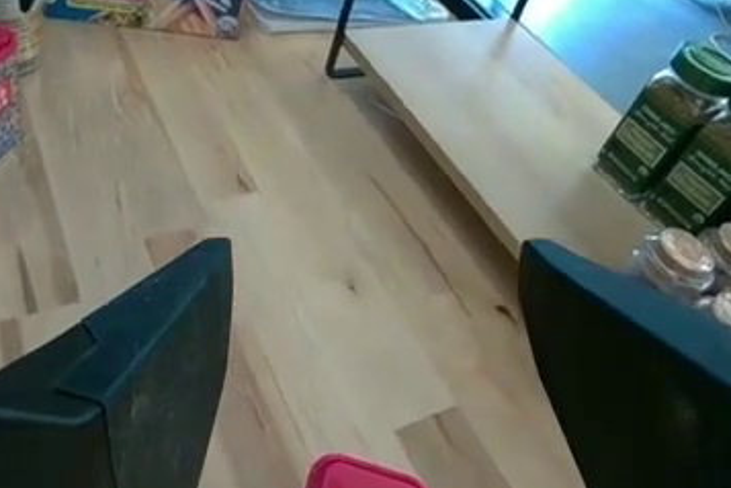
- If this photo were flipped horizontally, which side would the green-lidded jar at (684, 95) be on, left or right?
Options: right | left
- left
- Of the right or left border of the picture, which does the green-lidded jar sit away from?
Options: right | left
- left
